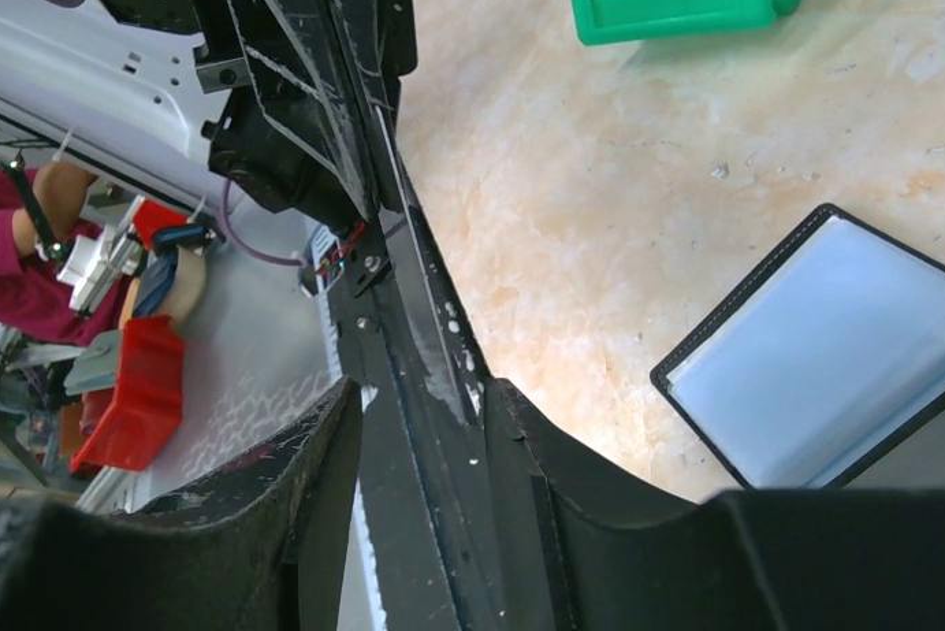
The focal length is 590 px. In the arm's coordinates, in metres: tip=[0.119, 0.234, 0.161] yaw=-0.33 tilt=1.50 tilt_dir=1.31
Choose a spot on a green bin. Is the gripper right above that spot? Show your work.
Green bin: at (631, 7)
Spot straight below the gripper: (693, 506)
Offset right in the picture ≈ 0.050 m, ignoring height (the point only appears left of the landing spot because of the viewpoint)
Offset up in the picture ≈ 0.249 m
Picture right, in the arm's axes = (cos(yaw), sin(yaw)) = (cos(-0.33), sin(-0.33)) = (0.946, -0.324)
Picture up, in the arm's axes = (-sin(yaw), cos(yaw)) = (0.324, 0.946)
Move = offset right × picture right + offset up × picture up = 0.050 × (0.946, -0.324) + 0.249 × (0.324, 0.946) = (0.128, 0.219) m
Target = tip + move = (0.119, 0.234) + (0.128, 0.219) = (0.247, 0.453) m
Distance to move = √(0.128² + 0.219²) = 0.254 m
Lined up (within 0.02 m)? 0.254 ≥ 0.02, so no
